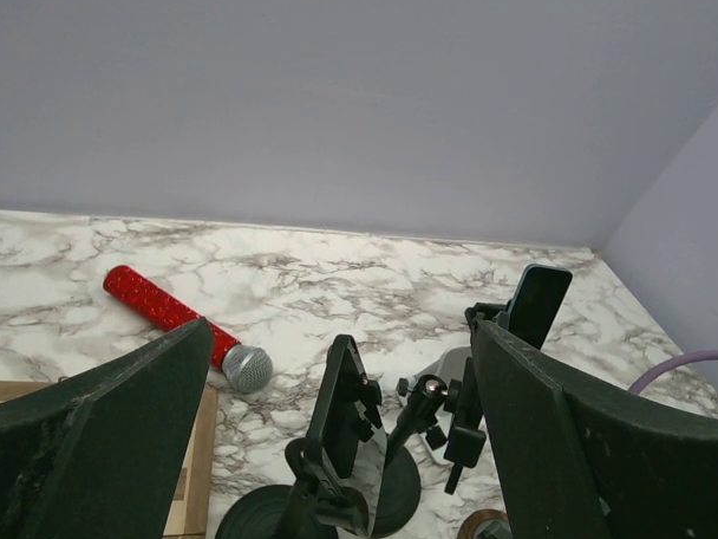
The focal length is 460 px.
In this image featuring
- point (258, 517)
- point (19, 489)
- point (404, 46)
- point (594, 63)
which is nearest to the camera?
point (19, 489)

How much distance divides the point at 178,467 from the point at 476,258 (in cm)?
78.2

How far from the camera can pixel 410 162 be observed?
0.746 meters

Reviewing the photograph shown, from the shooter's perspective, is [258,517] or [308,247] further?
[308,247]

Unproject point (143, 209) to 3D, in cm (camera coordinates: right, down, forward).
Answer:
(-32.2, -8.9, 68.9)

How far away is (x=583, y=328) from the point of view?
2.587 feet

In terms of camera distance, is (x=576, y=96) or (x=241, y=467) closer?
(x=241, y=467)

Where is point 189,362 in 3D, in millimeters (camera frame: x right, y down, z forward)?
(-48, 26, 130)

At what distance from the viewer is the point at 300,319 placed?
0.626 metres

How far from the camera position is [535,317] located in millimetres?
625

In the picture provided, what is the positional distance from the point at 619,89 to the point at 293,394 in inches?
27.44

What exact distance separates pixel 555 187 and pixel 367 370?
0.529 m

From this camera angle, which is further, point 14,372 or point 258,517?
point 14,372

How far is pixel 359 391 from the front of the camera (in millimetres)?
277

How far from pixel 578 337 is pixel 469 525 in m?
0.414

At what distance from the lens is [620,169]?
872 mm

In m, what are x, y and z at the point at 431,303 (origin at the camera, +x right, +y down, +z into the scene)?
(0.114, 0.053, 0.726)

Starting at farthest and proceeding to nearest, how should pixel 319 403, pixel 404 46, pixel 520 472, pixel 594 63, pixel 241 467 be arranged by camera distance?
pixel 594 63
pixel 404 46
pixel 241 467
pixel 319 403
pixel 520 472

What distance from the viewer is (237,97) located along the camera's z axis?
612 millimetres

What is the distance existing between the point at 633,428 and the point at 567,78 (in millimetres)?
773

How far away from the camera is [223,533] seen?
0.400m

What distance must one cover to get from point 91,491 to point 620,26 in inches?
32.74

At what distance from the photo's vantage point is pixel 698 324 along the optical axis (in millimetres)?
828
